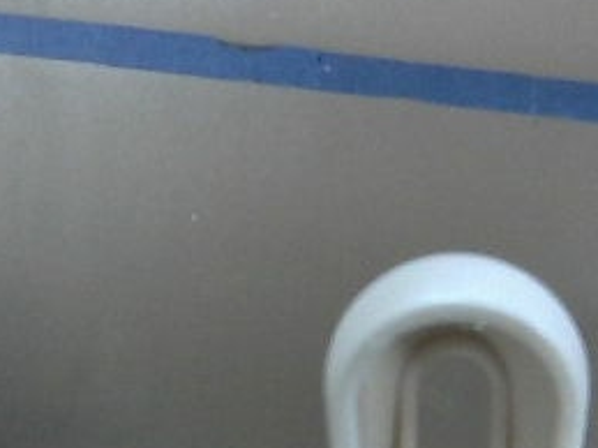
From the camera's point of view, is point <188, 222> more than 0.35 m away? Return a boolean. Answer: False
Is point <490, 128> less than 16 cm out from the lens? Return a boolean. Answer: False
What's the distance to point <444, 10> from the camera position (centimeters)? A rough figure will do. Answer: I'd say 26 cm.
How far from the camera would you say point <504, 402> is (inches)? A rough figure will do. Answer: Looks like 5 in.
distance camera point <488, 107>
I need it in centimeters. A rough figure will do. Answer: Roughly 26 cm.
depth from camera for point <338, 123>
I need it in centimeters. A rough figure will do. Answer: It's about 27 cm away.
